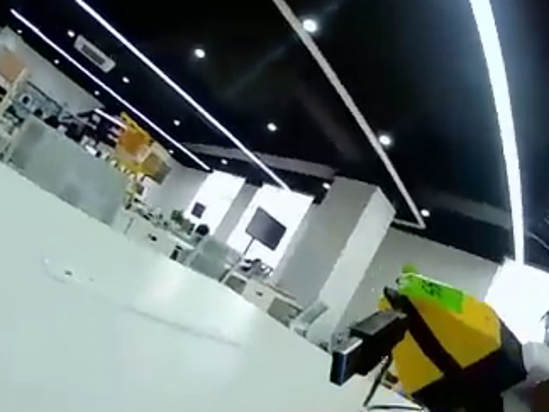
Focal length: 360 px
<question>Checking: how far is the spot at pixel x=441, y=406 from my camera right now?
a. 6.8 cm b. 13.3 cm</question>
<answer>b</answer>
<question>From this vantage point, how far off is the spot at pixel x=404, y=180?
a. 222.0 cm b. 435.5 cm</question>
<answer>b</answer>
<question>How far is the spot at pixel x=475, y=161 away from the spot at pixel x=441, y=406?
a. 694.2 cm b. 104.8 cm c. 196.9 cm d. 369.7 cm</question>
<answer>d</answer>
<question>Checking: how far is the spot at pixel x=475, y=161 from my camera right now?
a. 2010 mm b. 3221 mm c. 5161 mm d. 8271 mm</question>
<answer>b</answer>
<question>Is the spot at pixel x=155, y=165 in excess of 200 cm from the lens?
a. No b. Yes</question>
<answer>b</answer>
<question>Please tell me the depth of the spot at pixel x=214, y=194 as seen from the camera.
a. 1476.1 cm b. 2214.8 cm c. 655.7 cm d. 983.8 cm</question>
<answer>c</answer>
